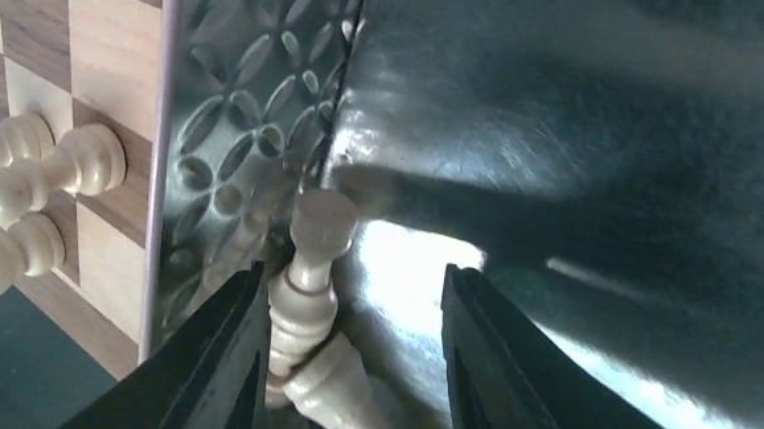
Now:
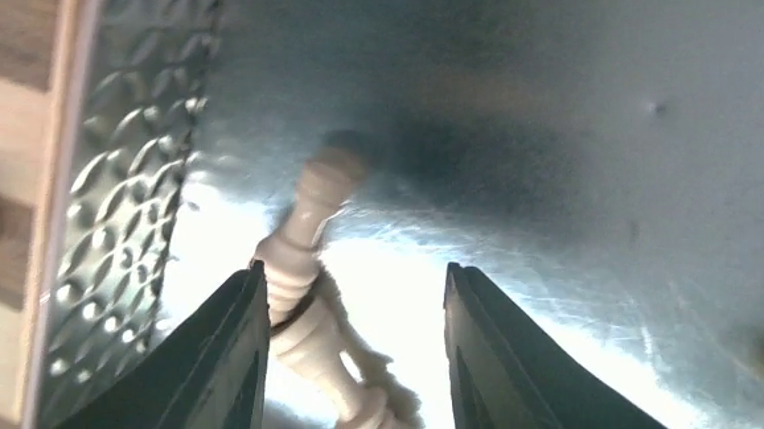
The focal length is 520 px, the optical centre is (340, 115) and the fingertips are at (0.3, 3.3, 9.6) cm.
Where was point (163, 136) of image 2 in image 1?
[304, 72]
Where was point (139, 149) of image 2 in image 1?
[270, 90]
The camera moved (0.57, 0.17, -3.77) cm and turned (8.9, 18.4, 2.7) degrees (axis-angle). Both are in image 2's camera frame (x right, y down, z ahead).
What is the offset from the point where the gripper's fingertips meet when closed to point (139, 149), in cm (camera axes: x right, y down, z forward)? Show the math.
Match in image 1: (270, 90)
Lens distortion: small
Corrected for the turn = (270, 90) rotated by (-8.9, -18.4, -2.7) degrees = (85, 181)
Shift in x = 85 - 139 = -54 px
Pixels from centre = 85 - 340 = -255 px
Depth = (focal length × move right - pixels from centre × move ahead) / shift = (520 × 0.57 - (-255) × (-3.77)) / (-54) = (296.4 - 961.35) / (-54) = -664.95 / (-54) = 12.3 cm
Right of the camera = (x - centre x) × depth / focal length = (139 - 340) × 12.3 / 520 = -4.8 cm
Down from the camera = (y - centre y) × depth / focal length = (149 - 115) × 12.3 / 520 = 0.8 cm
From the fingertips = (right, down, depth) - fingertips = (-4.8, 0.8, 12.3) - (0.3, 3.3, 9.6) = (-5.1, -2.5, 2.7) cm
Between the fingers? no
